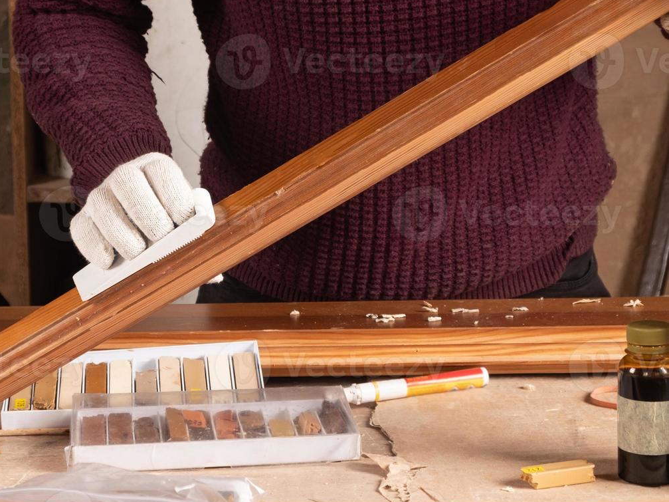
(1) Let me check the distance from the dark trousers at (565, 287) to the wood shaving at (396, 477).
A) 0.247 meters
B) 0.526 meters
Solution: B
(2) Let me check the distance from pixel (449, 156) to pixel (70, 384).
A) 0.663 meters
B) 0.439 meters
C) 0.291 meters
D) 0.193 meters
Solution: B
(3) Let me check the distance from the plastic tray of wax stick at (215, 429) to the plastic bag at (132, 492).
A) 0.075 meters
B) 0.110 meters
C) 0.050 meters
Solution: B
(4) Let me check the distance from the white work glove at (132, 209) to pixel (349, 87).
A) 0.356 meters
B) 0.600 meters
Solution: A
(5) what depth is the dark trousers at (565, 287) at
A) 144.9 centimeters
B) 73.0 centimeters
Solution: A
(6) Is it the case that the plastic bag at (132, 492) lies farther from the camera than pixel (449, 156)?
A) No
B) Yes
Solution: A
